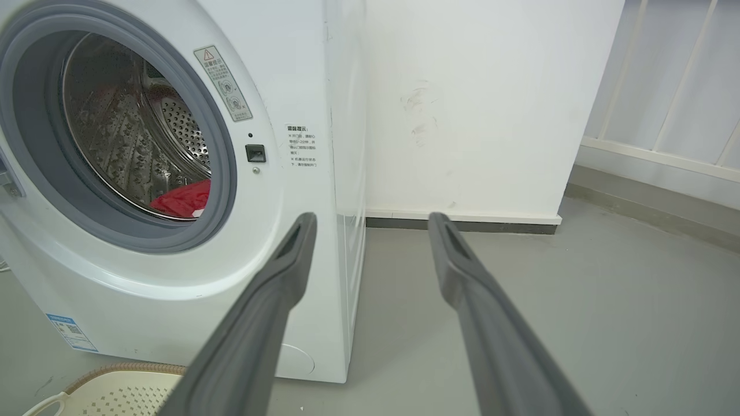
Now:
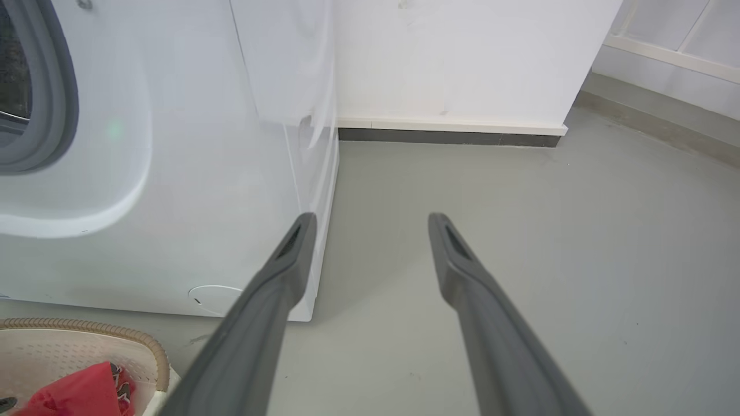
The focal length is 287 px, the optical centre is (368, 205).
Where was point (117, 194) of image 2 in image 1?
[228, 268]
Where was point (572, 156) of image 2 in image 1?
[570, 242]
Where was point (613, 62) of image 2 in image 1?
[599, 160]
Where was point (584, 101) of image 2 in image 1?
[578, 193]
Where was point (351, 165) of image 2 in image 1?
[375, 249]
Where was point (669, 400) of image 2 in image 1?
out of view
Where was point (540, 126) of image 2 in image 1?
[537, 217]
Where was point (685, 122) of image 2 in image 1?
[672, 209]
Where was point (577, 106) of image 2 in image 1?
[572, 197]
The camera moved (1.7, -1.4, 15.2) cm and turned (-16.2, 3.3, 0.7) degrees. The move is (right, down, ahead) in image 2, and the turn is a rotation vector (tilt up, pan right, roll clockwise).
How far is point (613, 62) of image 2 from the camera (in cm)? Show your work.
In image 1: (599, 160)
Lens distortion: too large to triangulate
Estimated depth: about 115.7 cm
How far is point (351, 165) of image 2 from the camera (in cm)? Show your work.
In image 1: (375, 249)
Lens distortion: small
Corrected for the turn = (375, 249) rotated by (16.2, -3.3, -0.7) degrees = (358, 167)
Shift in x = 358 - 351 = 7 px, too small to triangulate
Estimated depth: about 82.1 cm
